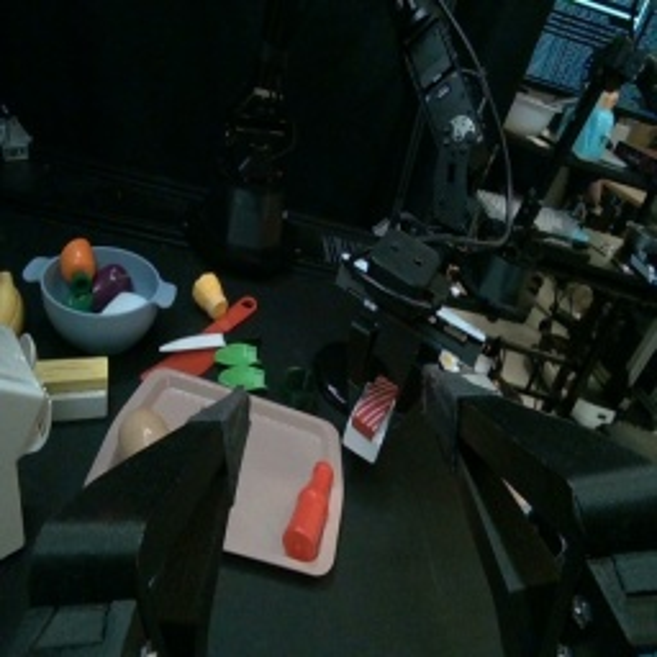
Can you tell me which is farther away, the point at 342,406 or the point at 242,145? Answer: The point at 242,145.
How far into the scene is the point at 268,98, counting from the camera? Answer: 0.600 m.
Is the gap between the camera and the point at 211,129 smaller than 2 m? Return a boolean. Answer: True
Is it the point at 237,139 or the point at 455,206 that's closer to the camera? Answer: The point at 455,206.
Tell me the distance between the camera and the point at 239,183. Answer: 0.628 m.
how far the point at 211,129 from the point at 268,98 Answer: 0.269 m.
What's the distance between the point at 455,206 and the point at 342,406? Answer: 0.218 m.
